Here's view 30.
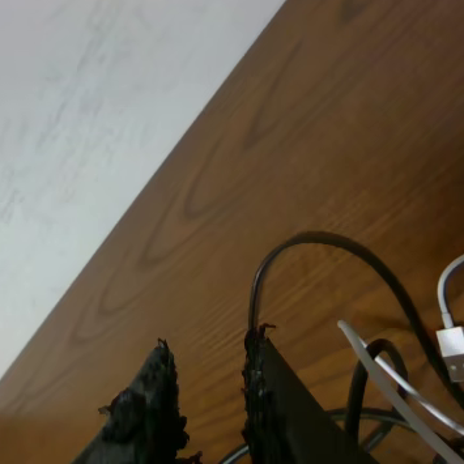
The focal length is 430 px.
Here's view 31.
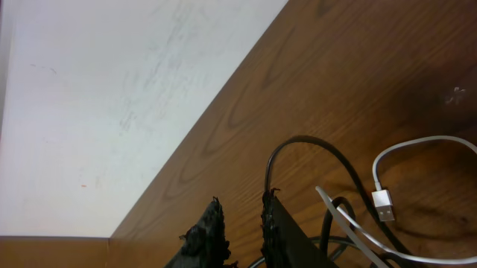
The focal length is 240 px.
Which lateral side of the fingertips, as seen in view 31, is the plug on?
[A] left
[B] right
B

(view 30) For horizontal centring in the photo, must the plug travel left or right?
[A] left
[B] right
A

